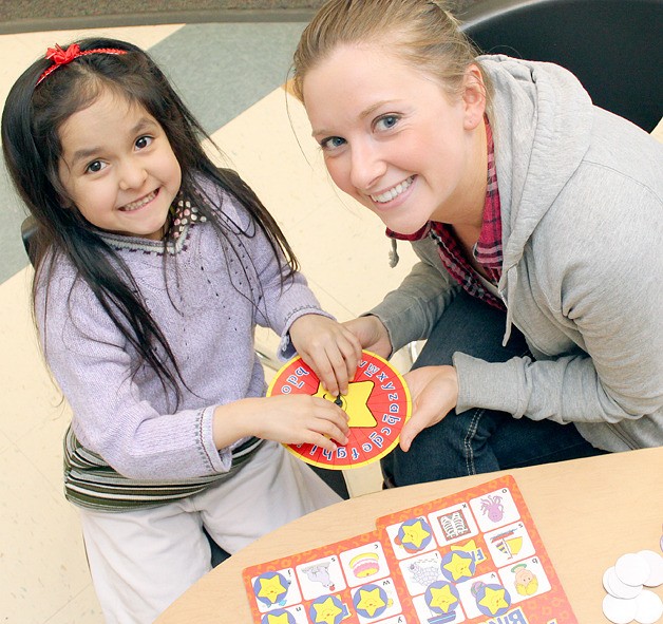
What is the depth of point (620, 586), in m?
0.905
